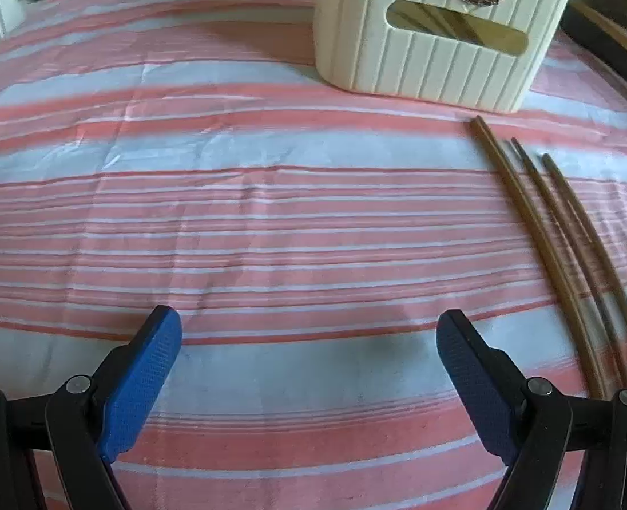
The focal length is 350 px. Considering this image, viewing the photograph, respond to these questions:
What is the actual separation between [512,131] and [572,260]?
0.103 m

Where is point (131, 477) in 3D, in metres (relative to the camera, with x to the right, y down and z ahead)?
(-0.057, 0.074, 0.086)

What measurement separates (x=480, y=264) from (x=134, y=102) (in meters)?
0.210

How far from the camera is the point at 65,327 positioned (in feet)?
0.357

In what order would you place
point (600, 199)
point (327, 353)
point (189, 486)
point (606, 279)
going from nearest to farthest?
point (189, 486) → point (327, 353) → point (606, 279) → point (600, 199)

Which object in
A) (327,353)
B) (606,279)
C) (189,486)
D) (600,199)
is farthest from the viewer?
(600,199)

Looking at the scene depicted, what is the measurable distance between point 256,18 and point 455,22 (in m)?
0.184

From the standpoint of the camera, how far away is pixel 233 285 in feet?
0.422

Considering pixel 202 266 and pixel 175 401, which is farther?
pixel 202 266

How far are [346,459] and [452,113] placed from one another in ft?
0.672

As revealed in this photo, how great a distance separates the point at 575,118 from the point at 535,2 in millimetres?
144

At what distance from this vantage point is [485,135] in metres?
0.190

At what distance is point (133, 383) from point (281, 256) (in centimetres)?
7.6

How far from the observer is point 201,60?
0.694 ft

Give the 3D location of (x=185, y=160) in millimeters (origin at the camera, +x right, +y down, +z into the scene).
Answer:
(-62, -45, 159)

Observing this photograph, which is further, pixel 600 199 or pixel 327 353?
pixel 600 199

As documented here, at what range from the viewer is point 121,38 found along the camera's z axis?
0.758 ft

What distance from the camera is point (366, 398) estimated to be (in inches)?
4.37

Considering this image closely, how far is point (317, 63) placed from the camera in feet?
0.689

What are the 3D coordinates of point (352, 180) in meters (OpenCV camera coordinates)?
(0.018, -0.035, 0.162)

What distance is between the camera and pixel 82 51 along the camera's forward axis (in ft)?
0.714

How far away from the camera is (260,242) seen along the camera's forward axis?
0.139 metres

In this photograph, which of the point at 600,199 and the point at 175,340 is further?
the point at 600,199
